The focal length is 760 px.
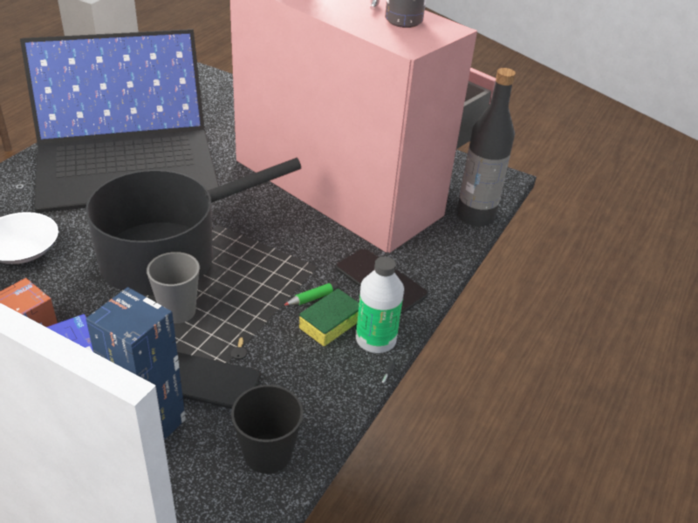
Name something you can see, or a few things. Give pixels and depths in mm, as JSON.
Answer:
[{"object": "marker", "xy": [312, 294], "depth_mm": 1255}, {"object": "bowl", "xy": [25, 237], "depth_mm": 1337}, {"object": "cup", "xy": [175, 274], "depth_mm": 1215}, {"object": "pot", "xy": [159, 217], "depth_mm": 1384}]

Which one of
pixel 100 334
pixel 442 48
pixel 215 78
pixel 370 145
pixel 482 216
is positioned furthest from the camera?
pixel 215 78

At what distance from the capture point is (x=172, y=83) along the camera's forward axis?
5.228 ft

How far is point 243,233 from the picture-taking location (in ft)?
4.56

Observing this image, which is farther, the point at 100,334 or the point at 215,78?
the point at 215,78

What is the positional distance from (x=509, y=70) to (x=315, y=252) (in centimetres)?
46.0

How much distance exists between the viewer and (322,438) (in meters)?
1.06

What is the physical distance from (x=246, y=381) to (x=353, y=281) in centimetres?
28.4

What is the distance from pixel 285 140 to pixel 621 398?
1.28m

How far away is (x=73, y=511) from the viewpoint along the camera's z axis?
0.66 m

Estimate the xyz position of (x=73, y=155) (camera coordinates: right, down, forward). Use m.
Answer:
(-0.551, -0.212, 1.525)

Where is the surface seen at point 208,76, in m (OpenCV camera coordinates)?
(-0.341, -0.449, 1.842)

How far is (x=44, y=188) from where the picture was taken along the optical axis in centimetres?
143.6

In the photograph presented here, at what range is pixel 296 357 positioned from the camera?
3.831ft

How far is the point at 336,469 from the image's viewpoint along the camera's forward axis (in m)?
1.03

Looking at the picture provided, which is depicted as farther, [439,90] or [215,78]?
[215,78]

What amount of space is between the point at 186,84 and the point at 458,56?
64.3 cm

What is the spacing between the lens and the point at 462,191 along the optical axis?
1432 mm
